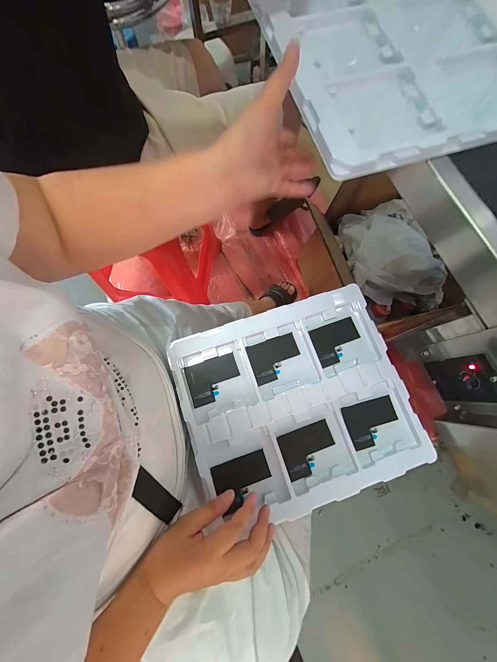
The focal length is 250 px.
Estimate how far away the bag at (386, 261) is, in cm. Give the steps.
Edges: (378, 205), (423, 309)
Physical size: about 32.3 cm
Apparent size = sqrt((423 - 378)^2 + (309 - 205)^2) = 113 px
Depth = focal length * physical size / apparent size = 250 * 32.3 / 113 = 71.5 cm
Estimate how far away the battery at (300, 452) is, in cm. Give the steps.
Edges: (283, 460), (334, 440)
Physical size: about 7.7 cm
Apparent size = sqrt((334 - 283)^2 + (460 - 440)^2) = 55 px
Depth = focal length * physical size / apparent size = 250 * 7.7 / 55 = 35.0 cm
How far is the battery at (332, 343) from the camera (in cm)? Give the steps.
Edges: (315, 350), (358, 333)
Physical size: about 7.3 cm
Apparent size = sqrt((358 - 315)^2 + (350 - 333)^2) = 46 px
Depth = focal length * physical size / apparent size = 250 * 7.3 / 46 = 39.7 cm
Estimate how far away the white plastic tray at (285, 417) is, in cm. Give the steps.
Edges: (193, 451), (403, 381)
Physical size: about 32.1 cm
Apparent size = sqrt((403 - 193)^2 + (451 - 381)^2) = 221 px
Depth = focal length * physical size / apparent size = 250 * 32.1 / 221 = 36.3 cm
